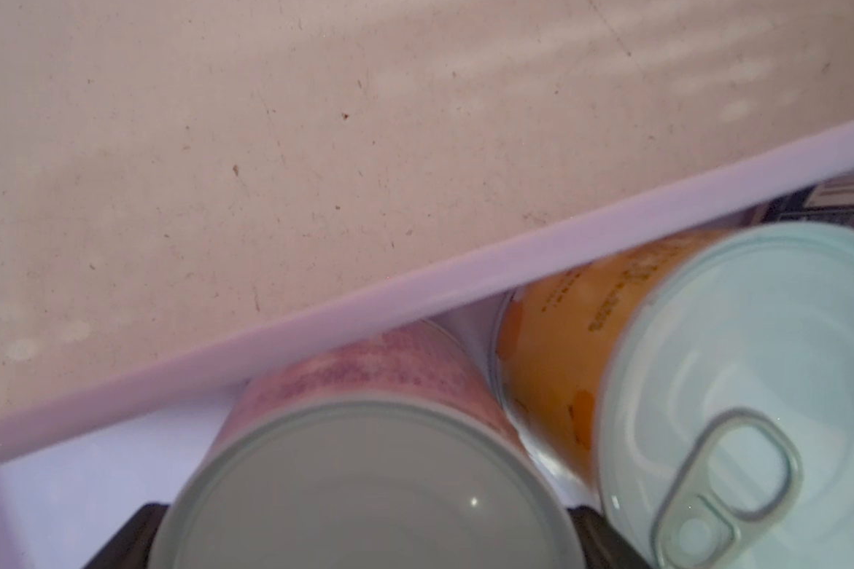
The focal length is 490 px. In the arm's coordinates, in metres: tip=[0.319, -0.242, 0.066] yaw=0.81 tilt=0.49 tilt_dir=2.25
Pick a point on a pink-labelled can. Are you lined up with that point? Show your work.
Pink-labelled can: at (368, 564)
Going straight down, the gripper lands at: (369, 533)
Gap right in the picture ≈ -0.002 m
Gap up in the picture ≈ 0.011 m (measured parallel to the ground, though from here the point appears below the landing spot)
Picture right, in the arm's axes = (cos(yaw), sin(yaw)) = (cos(0.81), sin(0.81)) = (0.689, 0.724)
Picture up, in the arm's axes = (-sin(yaw), cos(yaw)) = (-0.724, 0.689)
Move = gap right * picture right + gap up * picture up = -0.002 * (0.689, 0.724) + 0.011 * (-0.724, 0.689) = (-0.009, 0.006) m
Target = tip + move = (0.319, -0.242) + (-0.009, 0.006) = (0.310, -0.236) m
Length of the move = sqrt((-0.009)^2 + 0.006^2) = 0.011 m
Lined up (within 0.02 m)? 0.011 < 0.02, so yes
